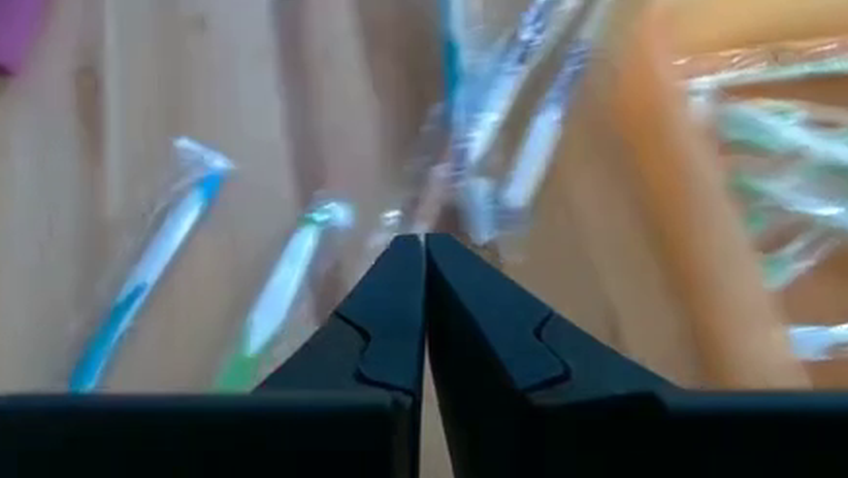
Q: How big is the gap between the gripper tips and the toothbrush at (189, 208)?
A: 202 millimeters
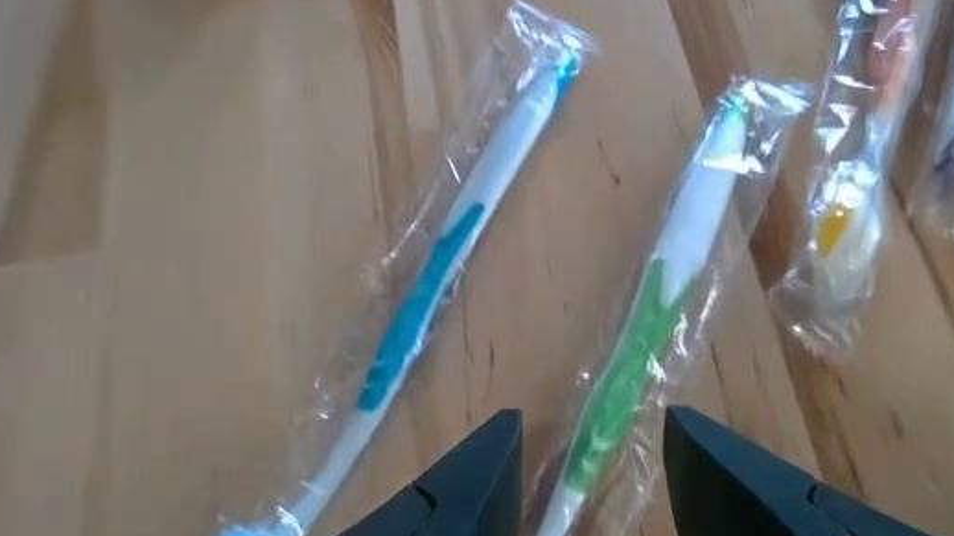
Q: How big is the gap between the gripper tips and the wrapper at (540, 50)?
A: 129 millimeters
